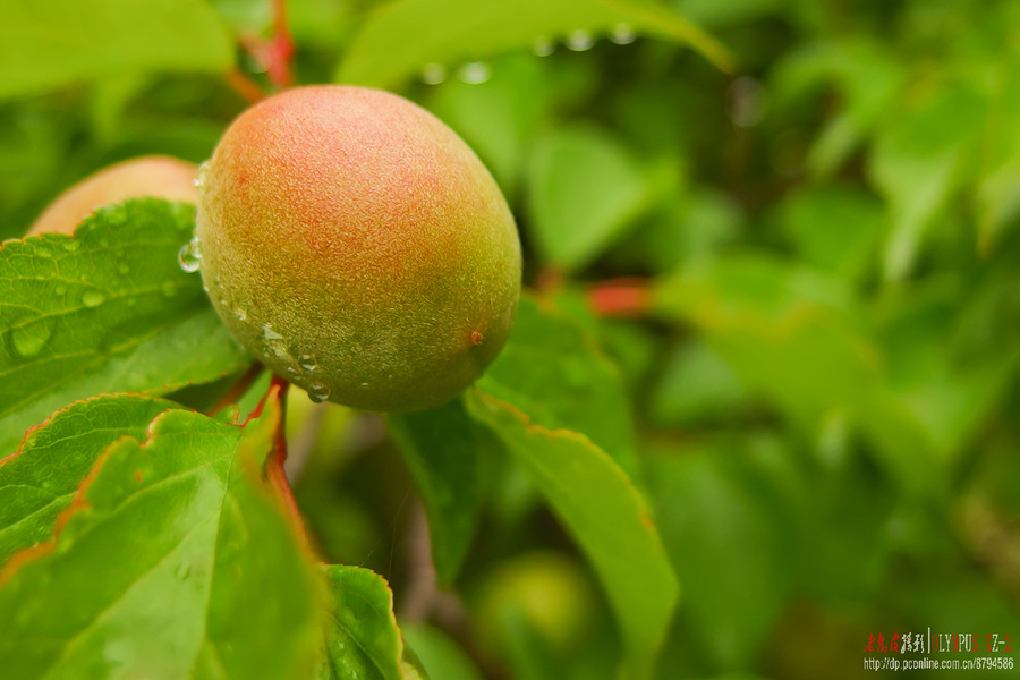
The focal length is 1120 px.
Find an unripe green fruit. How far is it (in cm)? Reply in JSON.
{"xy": [357, 247], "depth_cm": 11.9}
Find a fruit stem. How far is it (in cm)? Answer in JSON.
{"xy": [280, 459], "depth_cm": 12.5}
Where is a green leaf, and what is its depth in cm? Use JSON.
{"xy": [800, 350], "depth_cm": 20.7}
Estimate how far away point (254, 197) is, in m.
0.122
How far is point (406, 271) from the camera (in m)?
0.119
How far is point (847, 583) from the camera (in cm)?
23.8
